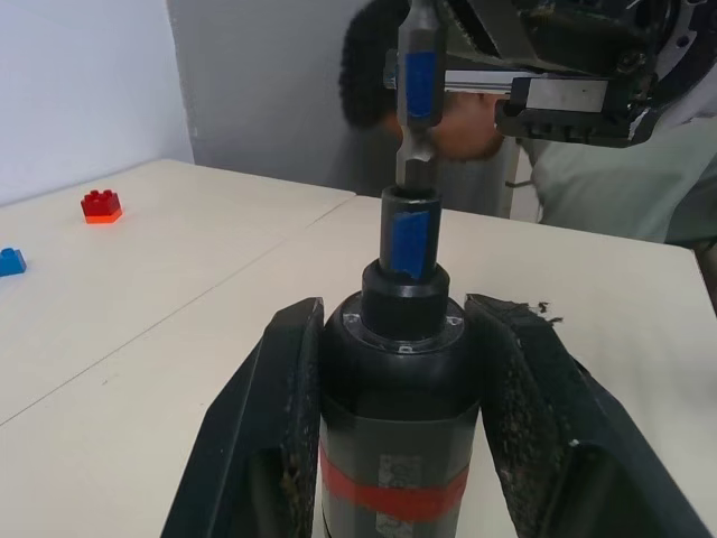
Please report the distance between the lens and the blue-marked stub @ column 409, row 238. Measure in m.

0.076 m

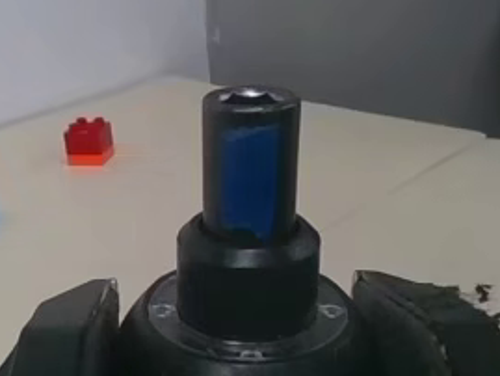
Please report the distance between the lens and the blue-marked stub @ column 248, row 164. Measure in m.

0.076 m

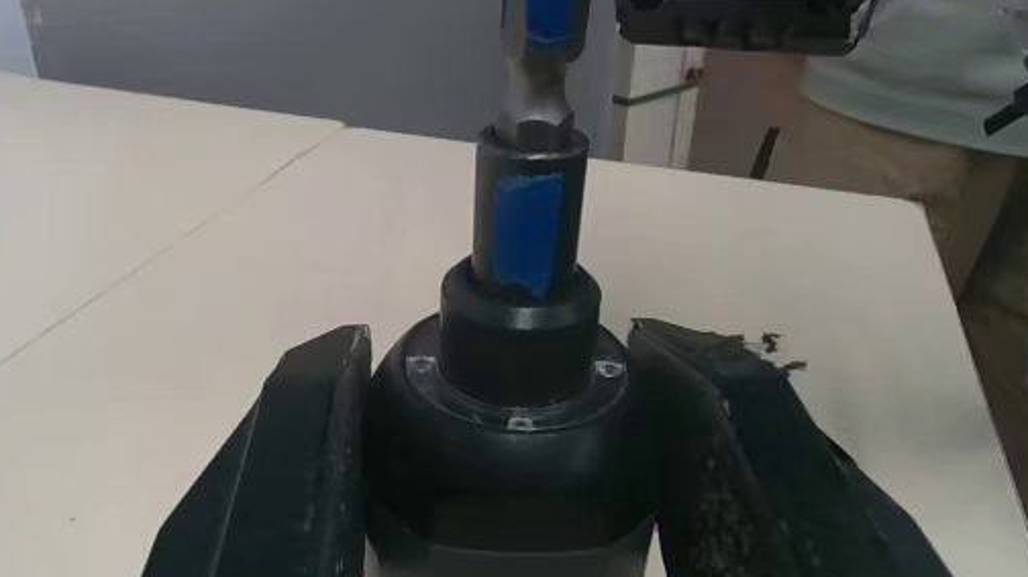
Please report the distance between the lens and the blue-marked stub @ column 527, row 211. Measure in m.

0.074 m

